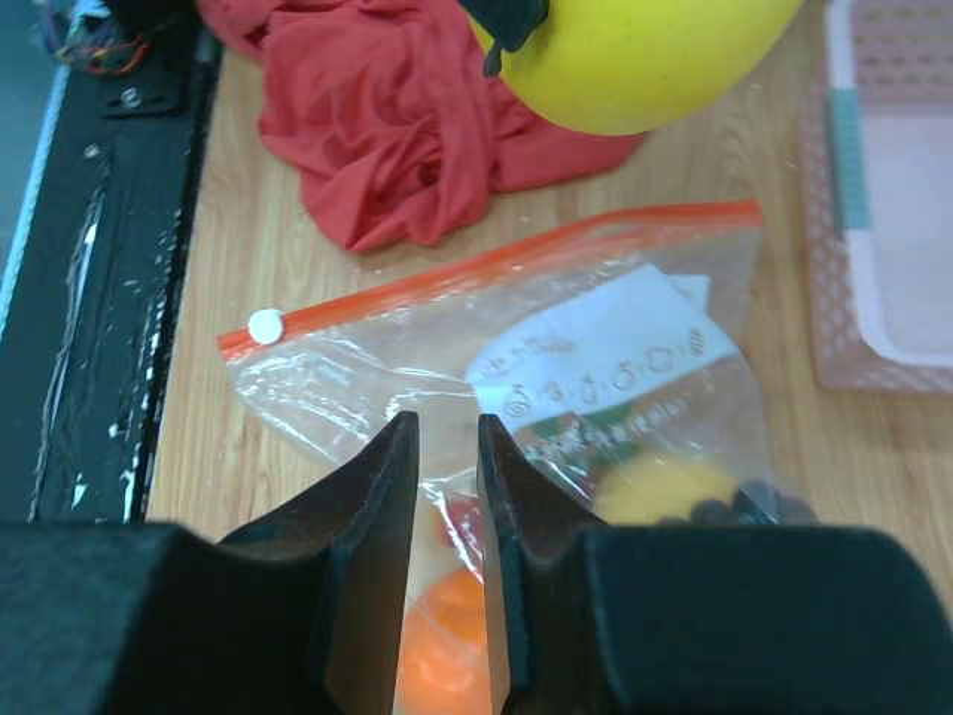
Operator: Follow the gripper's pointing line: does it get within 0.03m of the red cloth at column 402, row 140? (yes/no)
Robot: no
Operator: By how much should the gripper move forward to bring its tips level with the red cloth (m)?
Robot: roughly 0.256m
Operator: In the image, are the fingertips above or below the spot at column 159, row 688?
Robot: above
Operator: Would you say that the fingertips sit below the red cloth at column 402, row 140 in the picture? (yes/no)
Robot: yes
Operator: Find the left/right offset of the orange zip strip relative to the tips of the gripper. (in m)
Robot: right 0.006m
